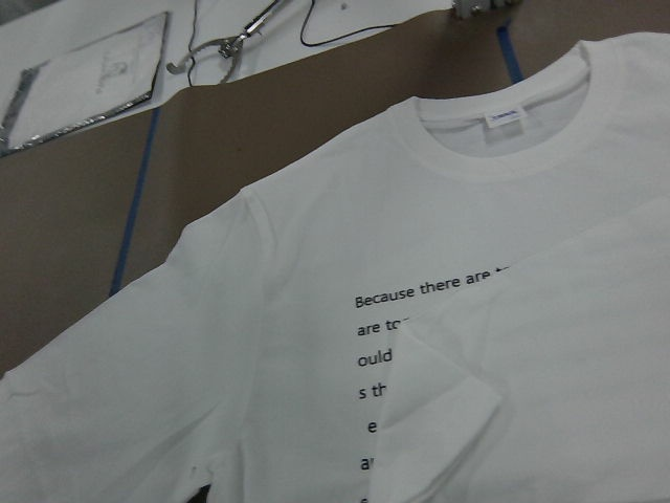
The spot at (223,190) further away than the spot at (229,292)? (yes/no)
Yes
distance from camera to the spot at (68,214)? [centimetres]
54.3
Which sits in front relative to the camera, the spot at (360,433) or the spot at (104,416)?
spot at (360,433)
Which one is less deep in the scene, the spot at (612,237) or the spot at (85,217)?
spot at (612,237)
